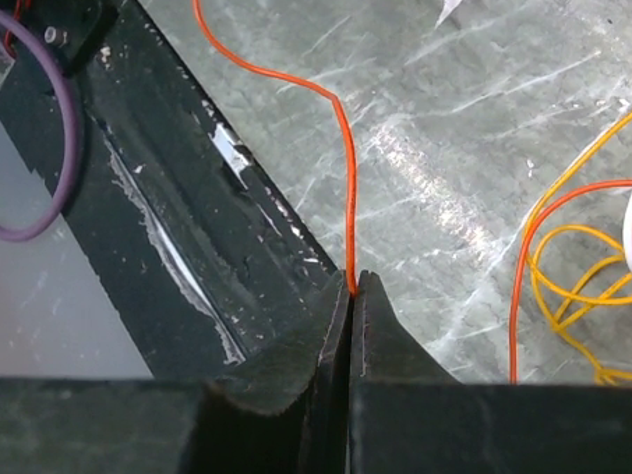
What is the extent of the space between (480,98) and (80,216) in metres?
0.237

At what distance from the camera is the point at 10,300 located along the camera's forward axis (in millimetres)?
368

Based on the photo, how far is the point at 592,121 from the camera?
18.5 centimetres

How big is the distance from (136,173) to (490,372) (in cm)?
21.2

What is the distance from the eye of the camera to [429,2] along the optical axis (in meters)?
0.219

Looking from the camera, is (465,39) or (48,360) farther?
(48,360)

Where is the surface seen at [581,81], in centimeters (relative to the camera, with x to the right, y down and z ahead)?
(9.6, -5.6, 18.7)

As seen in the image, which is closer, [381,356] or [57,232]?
[381,356]

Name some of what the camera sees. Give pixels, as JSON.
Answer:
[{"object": "red-orange cable", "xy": [350, 194]}]

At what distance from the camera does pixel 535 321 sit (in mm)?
197

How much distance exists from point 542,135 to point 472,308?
71 millimetres

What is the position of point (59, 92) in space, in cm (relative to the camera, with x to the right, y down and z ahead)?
(-14.6, -8.3, 32.5)

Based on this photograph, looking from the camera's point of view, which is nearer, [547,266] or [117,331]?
[547,266]

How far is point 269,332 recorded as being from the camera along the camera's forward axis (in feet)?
0.855

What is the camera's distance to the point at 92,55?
1.085 feet

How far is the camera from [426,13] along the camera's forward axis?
8.66 inches

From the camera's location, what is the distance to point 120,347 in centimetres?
31.2

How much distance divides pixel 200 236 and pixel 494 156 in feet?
0.499
